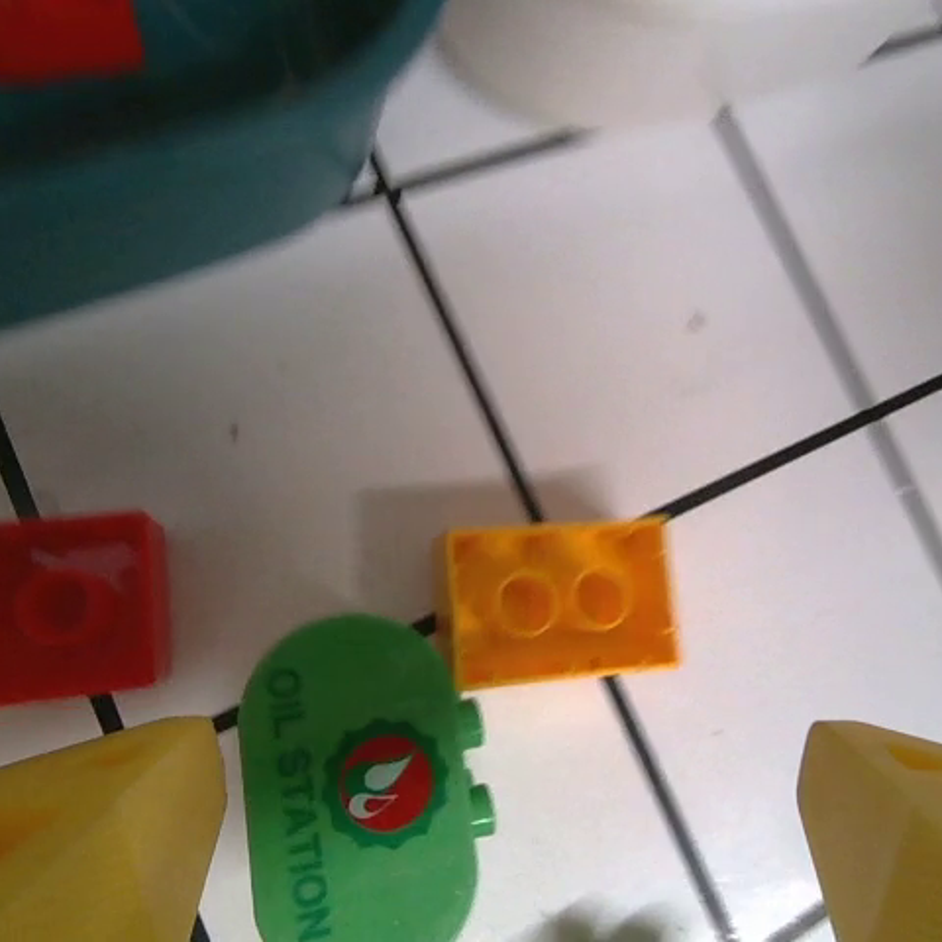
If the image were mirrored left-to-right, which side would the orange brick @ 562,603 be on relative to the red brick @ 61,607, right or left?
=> left
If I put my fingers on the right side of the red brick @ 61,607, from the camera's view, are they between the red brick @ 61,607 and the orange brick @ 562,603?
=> yes
